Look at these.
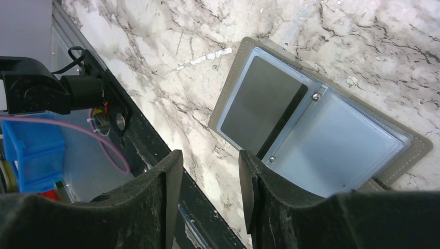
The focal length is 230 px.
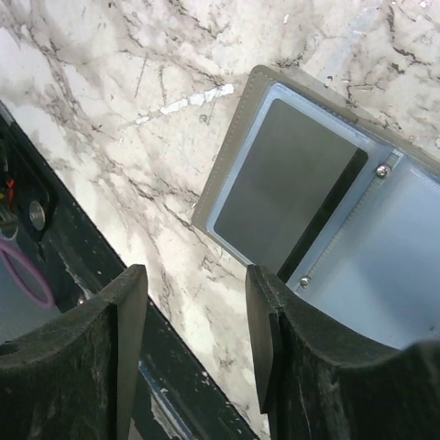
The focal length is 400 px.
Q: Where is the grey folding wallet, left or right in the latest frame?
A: right
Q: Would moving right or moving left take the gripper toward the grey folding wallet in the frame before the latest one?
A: right
